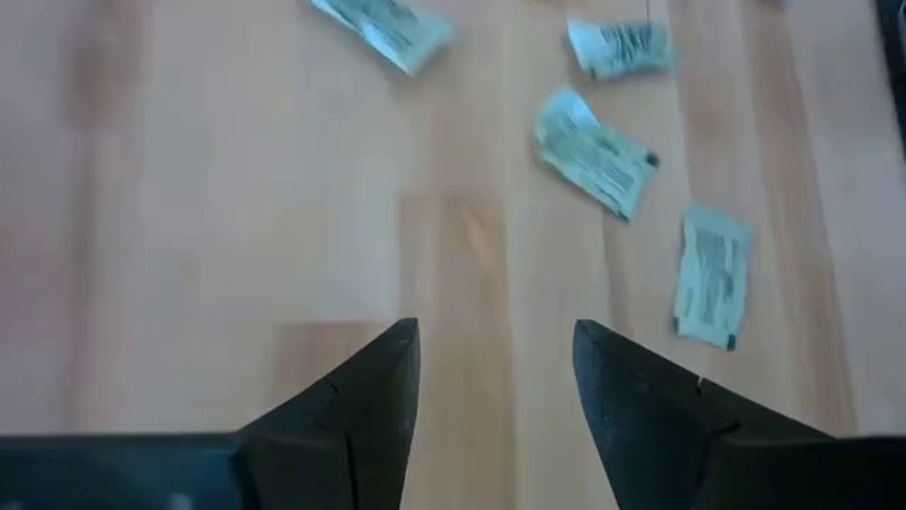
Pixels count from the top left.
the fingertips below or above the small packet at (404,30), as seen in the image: below
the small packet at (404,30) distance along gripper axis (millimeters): 95
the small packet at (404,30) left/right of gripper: left
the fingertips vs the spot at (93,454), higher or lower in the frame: higher
